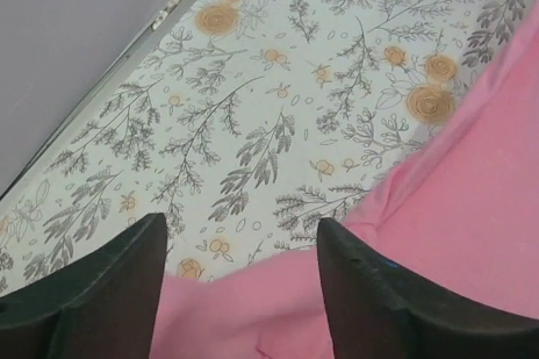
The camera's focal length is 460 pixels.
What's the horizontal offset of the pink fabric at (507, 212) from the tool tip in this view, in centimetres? right: 18.9 cm
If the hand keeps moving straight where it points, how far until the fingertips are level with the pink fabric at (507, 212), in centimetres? approximately 10.4 cm
